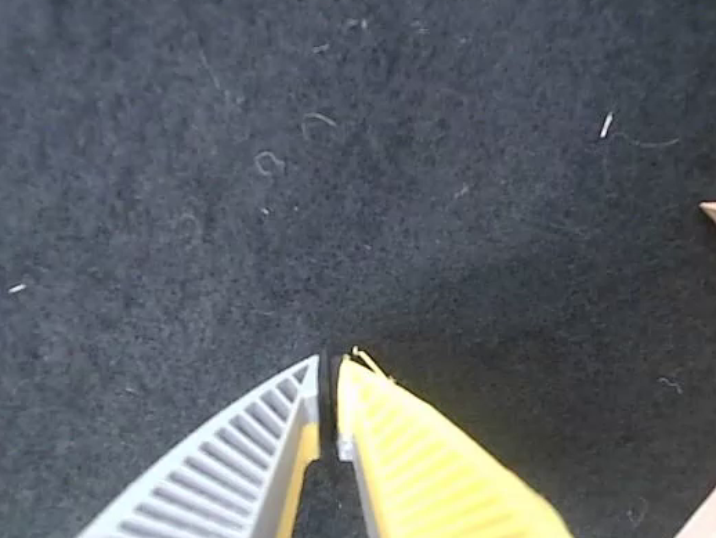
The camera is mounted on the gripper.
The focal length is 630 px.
Measured in 3D, the distance from the spot at (241, 394) to the spot at (299, 369) is 1.5 centimetres.
The z-distance from the camera to the spot at (203, 342) is 12.6 centimetres.
The spot at (423, 140) has a depth from the camera of 11.5 centimetres.
In this image, the depth of the spot at (242, 351) is roughly 12.6 centimetres.
The spot at (120, 350) has a depth from the camera of 12.7 centimetres.
The distance of the spot at (203, 342) from the spot at (242, 351) is about 0.8 centimetres.
Straight-line distance, the spot at (120, 350) to the spot at (423, 140): 7.3 centimetres.
Relative to the camera, the spot at (299, 369) sits at a depth of 12.2 centimetres.
